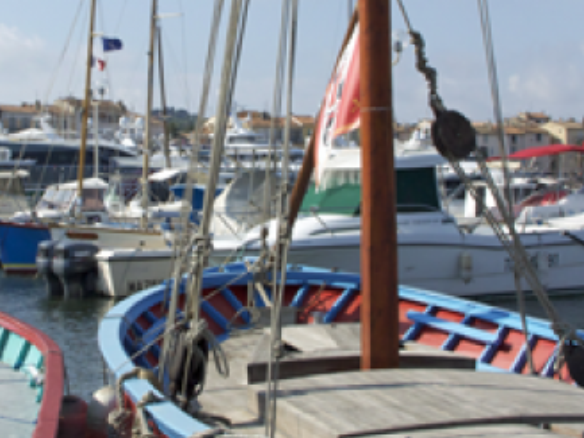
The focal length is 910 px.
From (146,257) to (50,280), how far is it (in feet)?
10.0

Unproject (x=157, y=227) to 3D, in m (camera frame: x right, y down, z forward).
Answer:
(-4.59, 0.27, 30.82)

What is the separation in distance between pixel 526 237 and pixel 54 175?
4437 centimetres

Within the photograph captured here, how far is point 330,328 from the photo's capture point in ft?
28.5

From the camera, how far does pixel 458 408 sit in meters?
5.60

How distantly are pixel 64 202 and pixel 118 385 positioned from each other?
37572 mm

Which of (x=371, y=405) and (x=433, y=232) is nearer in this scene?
(x=371, y=405)

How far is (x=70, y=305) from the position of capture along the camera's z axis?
2340 centimetres

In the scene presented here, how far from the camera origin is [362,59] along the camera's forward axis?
20.9 feet

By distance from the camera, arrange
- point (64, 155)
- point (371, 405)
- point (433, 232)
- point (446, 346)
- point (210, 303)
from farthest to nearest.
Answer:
point (64, 155) → point (433, 232) → point (210, 303) → point (446, 346) → point (371, 405)

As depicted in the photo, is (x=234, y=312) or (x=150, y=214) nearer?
(x=234, y=312)

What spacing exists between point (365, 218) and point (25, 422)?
3.35 metres

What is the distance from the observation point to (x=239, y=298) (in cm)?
1199

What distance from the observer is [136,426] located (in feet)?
22.4

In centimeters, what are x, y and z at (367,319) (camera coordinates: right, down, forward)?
(53, 72, 653)

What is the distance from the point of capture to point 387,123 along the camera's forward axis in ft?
21.0

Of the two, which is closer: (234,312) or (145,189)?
(234,312)

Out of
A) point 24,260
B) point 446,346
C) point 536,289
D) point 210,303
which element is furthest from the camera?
point 24,260

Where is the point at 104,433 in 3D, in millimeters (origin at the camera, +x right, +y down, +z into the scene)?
(-1692, 1938, 8033)

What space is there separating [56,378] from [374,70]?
3898mm

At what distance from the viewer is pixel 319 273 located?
12.1 m

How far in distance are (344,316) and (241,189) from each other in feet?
55.7

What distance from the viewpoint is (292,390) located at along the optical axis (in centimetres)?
627
